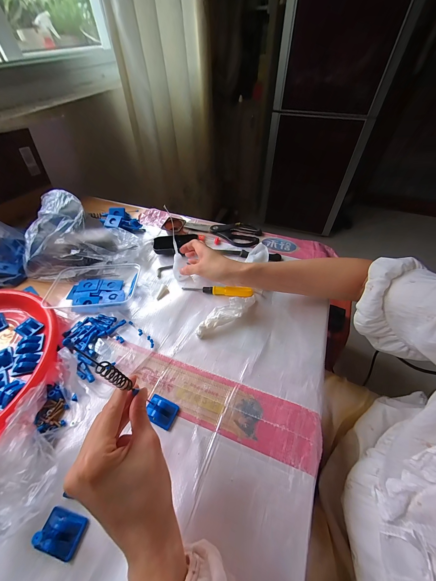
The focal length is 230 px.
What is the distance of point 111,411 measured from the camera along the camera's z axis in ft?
0.692

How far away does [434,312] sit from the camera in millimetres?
264

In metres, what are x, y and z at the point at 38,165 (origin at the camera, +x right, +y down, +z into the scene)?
(-0.516, -0.361, 0.651)

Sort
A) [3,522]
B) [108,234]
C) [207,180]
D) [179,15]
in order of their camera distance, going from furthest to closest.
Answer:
[207,180]
[179,15]
[108,234]
[3,522]

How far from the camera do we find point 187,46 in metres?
1.046

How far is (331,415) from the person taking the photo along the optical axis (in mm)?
413

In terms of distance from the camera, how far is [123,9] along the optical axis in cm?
70.3

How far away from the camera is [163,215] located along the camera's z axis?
668 mm

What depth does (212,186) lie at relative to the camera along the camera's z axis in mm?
1844

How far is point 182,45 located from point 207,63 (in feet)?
0.817

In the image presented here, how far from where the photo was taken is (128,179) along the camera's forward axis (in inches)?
40.77

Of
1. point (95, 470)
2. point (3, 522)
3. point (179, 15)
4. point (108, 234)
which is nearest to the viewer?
point (95, 470)

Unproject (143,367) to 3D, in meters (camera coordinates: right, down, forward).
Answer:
(-0.124, 0.127, 0.374)

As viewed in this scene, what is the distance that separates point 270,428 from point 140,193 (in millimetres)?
1141

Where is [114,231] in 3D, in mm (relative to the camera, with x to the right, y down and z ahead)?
(-253, -145, 553)

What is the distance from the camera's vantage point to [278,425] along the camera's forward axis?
0.312 m

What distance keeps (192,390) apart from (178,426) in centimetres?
5.1

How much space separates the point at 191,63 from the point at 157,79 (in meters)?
0.376

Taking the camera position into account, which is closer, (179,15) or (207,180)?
(179,15)

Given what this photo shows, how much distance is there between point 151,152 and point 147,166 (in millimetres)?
64

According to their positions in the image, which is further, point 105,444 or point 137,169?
point 137,169

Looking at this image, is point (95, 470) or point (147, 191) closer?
point (95, 470)

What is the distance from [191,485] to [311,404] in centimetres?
19.2
